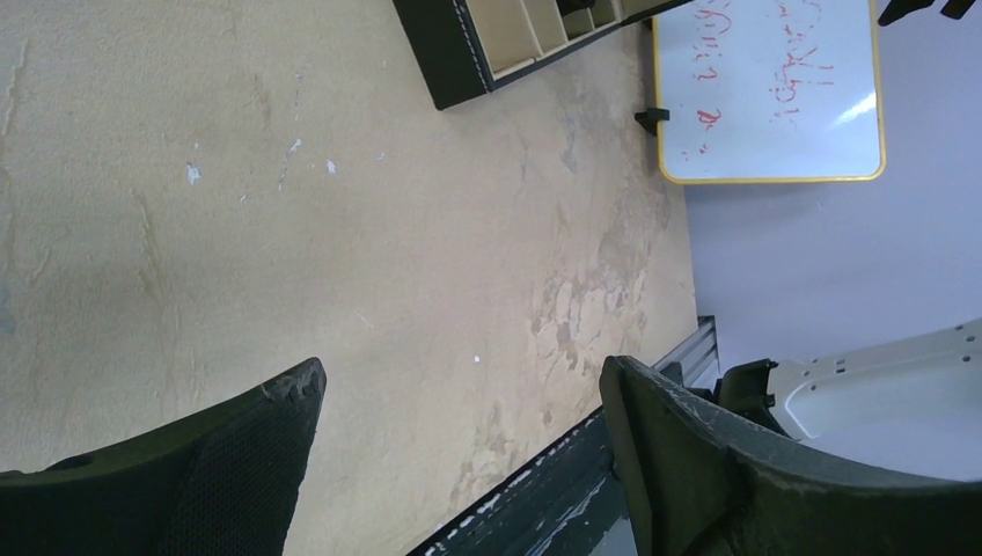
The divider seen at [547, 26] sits 15 in from the camera.
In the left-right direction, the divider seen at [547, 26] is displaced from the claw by 2 in to the right.
